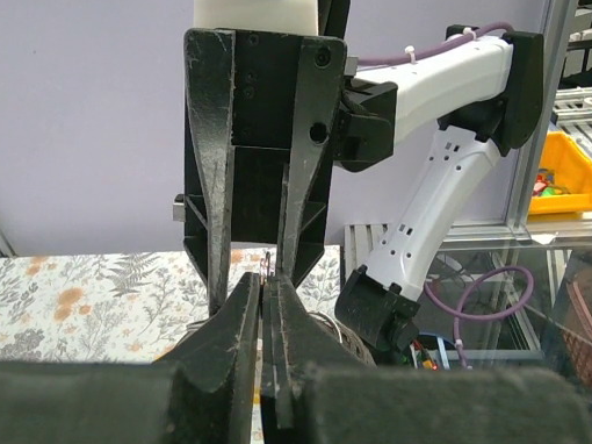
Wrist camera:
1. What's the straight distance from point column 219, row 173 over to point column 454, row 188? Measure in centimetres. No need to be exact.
~38 centimetres
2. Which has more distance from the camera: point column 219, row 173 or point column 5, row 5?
point column 5, row 5
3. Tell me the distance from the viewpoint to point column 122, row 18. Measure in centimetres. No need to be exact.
~67 centimetres
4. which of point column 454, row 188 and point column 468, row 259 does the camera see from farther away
point column 468, row 259
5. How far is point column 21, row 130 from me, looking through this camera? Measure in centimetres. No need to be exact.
~78 centimetres
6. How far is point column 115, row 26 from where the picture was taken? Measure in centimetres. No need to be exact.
~67 centimetres
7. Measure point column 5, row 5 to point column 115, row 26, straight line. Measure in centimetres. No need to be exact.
~17 centimetres
